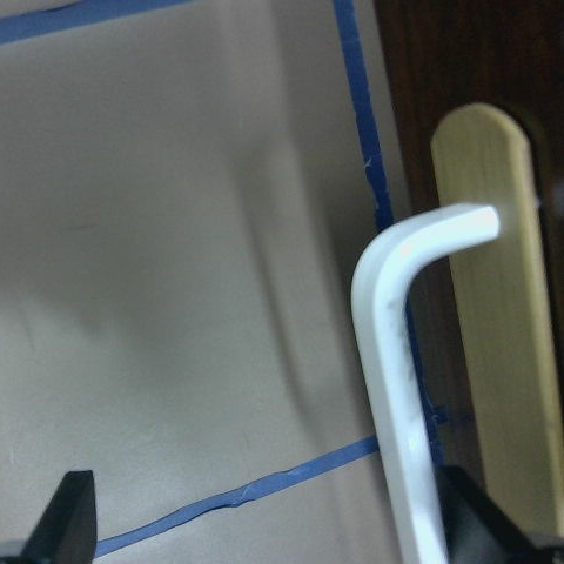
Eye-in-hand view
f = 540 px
The TCP must translate sideways to align with the white hook located at (400, 353), by 44 millimetres to the right.
Only counting the approach direction, the white hook located at (400, 353) is forward of the fingertip plane by 11 millimetres.
Looking through the wrist camera, the vertical separation between the gripper's forward line and the white hook located at (400, 353) is 35 millimetres up.
